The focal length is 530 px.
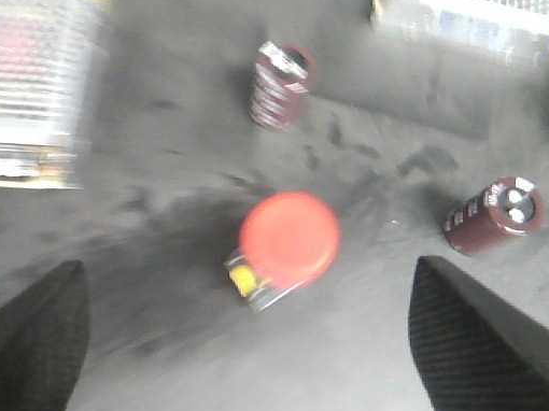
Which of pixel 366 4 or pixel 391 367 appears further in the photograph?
pixel 366 4

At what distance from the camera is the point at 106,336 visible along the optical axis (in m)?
0.28

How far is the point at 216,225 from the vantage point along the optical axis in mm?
300

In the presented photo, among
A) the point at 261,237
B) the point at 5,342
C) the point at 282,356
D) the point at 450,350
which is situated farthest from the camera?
the point at 282,356

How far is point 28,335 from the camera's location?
8.8cm

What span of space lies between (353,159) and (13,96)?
0.19 meters

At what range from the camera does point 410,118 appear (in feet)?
1.10

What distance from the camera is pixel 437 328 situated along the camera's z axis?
0.357 ft

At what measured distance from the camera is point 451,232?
30.5cm

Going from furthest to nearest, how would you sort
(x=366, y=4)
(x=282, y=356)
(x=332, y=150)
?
(x=366, y=4) → (x=332, y=150) → (x=282, y=356)

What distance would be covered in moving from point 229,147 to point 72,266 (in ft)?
0.69

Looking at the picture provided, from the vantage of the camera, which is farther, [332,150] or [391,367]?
[332,150]

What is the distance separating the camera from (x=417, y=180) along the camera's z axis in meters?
0.32

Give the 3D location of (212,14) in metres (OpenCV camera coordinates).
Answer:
(-0.041, -0.128, 0.346)

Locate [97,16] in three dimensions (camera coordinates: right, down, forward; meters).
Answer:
(-0.113, -0.120, 0.327)

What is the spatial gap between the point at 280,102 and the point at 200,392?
0.509 feet

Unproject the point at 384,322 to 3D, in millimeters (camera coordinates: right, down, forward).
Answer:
(59, 62, 294)

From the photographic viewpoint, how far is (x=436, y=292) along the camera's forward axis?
10.9 centimetres

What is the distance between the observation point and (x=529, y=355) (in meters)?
0.08

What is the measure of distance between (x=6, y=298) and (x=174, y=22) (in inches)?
7.68

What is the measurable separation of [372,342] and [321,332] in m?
0.03

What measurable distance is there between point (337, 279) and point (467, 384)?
0.20 m

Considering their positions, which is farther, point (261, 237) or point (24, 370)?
point (261, 237)
